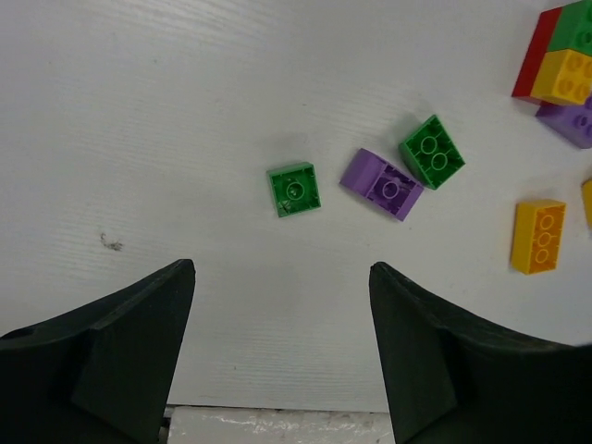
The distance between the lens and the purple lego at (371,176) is 0.265 m.
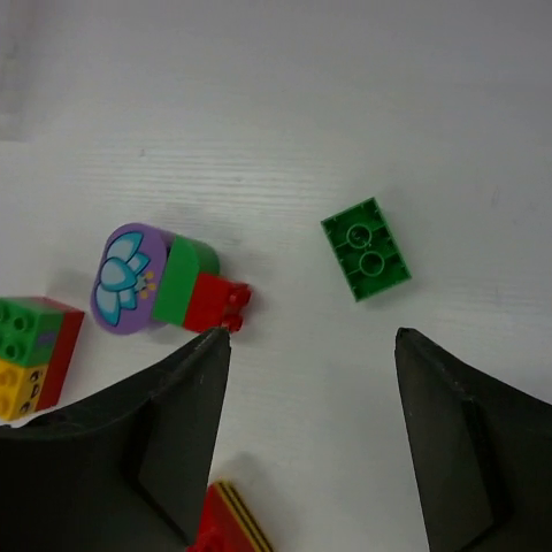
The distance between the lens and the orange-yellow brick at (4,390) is 0.249 m.
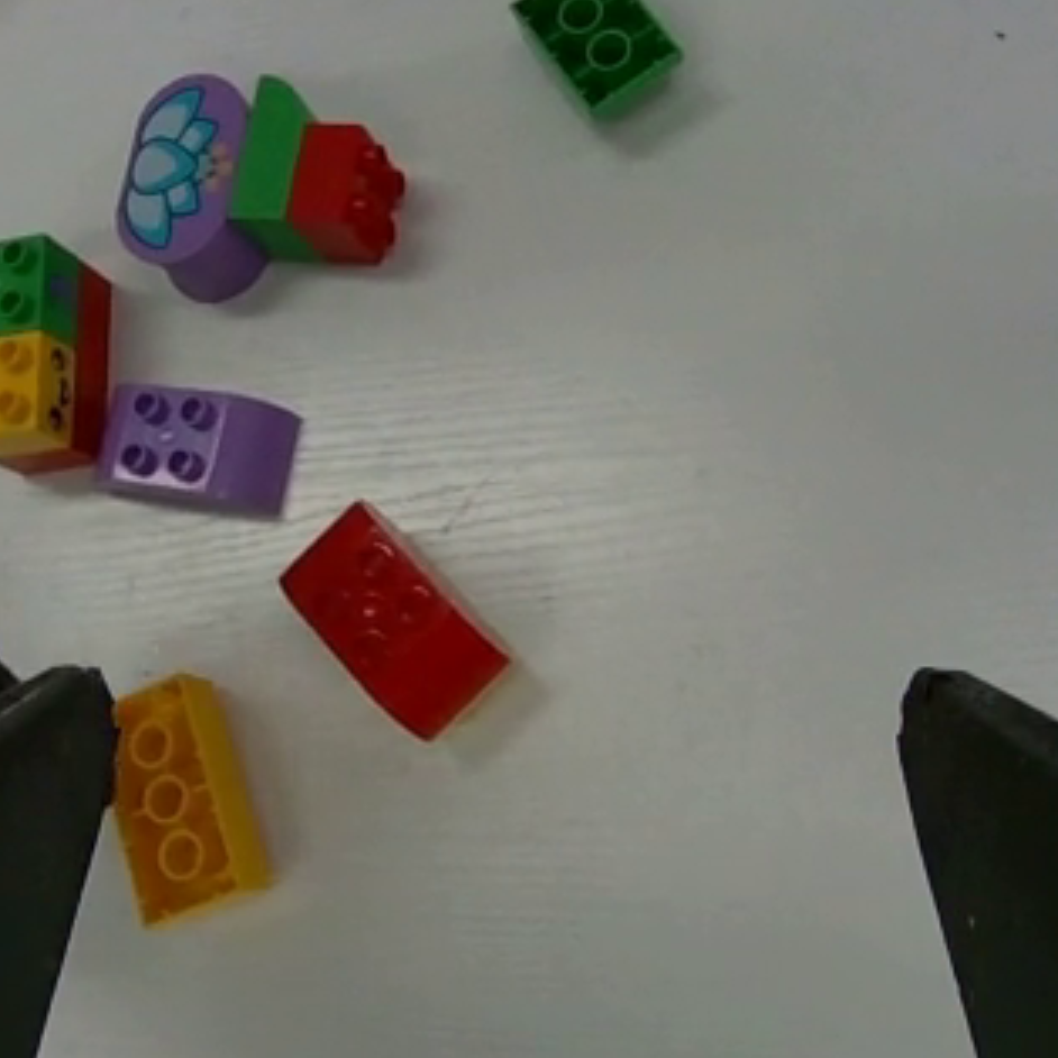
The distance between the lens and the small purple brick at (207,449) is 0.390 m.
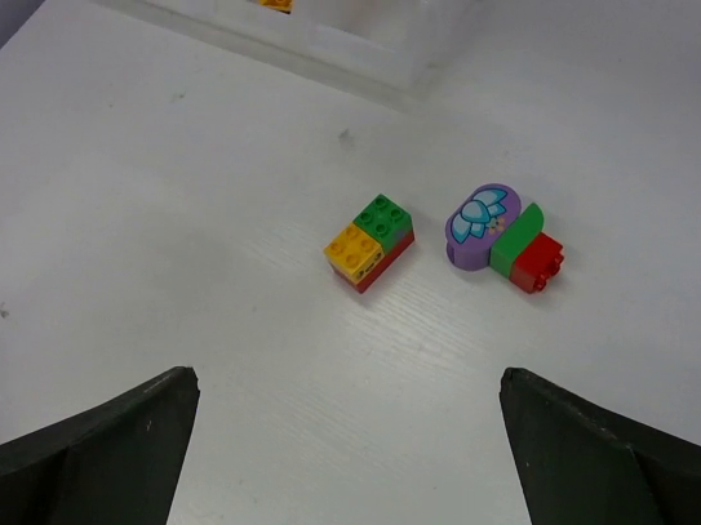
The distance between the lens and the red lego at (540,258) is 0.348 m.
